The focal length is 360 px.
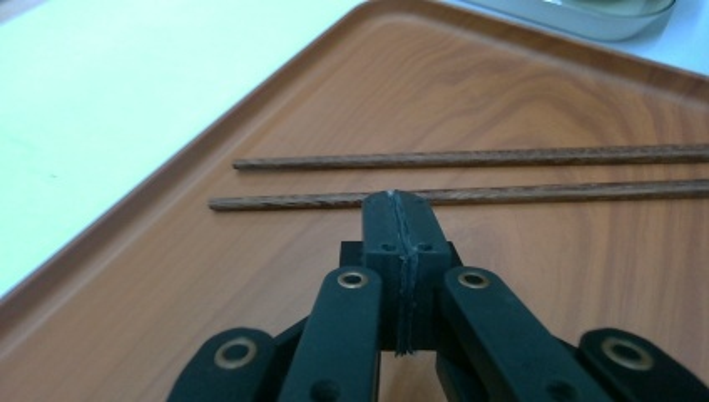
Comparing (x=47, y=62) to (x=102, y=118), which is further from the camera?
(x=47, y=62)

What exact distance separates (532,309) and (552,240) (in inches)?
1.19

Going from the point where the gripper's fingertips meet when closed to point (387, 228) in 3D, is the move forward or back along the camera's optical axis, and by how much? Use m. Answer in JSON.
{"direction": "back", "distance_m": 0.026}

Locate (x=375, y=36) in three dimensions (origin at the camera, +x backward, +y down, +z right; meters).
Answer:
(-0.221, -0.101, 0.012)

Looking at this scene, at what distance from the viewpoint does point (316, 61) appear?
207 mm

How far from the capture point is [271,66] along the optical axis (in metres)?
0.21

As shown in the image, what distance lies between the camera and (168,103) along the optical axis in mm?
202

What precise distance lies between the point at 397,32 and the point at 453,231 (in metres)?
0.14

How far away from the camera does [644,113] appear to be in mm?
174

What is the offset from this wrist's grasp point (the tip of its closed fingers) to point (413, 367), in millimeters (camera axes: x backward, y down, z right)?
(-4, 47, 9)

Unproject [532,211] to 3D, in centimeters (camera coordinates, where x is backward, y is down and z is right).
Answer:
(-14.8, 0.5, 7.3)

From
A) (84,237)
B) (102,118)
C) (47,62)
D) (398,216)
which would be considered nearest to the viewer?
(398,216)

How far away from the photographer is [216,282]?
140 mm

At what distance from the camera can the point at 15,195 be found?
0.17 meters

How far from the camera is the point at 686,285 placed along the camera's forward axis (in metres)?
0.13

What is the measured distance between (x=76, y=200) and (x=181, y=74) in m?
0.09

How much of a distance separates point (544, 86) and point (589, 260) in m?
0.10

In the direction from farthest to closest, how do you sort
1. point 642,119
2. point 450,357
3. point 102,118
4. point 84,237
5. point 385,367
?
point 102,118
point 642,119
point 84,237
point 385,367
point 450,357

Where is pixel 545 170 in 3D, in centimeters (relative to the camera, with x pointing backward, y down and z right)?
(-16.0, -1.4, 8.4)

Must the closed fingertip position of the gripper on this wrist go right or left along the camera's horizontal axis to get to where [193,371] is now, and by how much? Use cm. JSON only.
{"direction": "left", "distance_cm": 3.4}

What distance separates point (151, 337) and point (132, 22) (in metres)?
0.23

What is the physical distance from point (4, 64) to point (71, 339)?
0.21 m

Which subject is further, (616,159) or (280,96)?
(280,96)

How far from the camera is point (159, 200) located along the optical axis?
0.524 ft

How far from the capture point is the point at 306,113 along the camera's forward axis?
188mm

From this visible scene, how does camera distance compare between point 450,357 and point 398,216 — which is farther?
point 398,216

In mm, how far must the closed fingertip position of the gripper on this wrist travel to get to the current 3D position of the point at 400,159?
58
